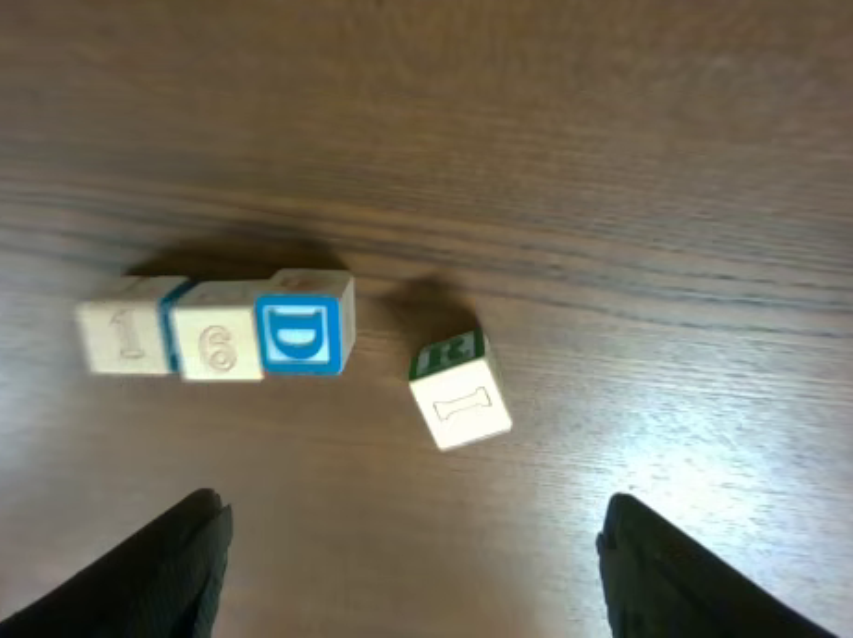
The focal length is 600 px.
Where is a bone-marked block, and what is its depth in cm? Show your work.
Position in the image: (456, 380)
Endpoints: (442, 342), (475, 440)
Apparent size = √((475 − 442)² + (440 − 342)²) = 103 px
Actual size ≈ 3.9 cm
Depth = focal length × actual size / apparent size = 600 × 3.9 / 103 = 22.7 cm
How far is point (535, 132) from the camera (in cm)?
21.1
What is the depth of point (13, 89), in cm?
21.8
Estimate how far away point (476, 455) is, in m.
0.260
